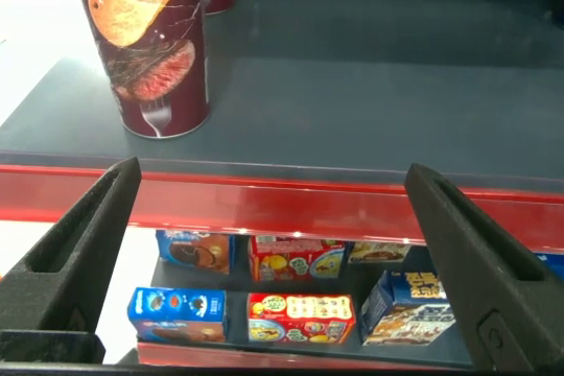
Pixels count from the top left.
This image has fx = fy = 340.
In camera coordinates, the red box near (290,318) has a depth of 420 millimetres.
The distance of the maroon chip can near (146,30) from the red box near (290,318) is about 358 millimetres.
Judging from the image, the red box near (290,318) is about 131 millimetres long.
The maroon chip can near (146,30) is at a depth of 175 millimetres.
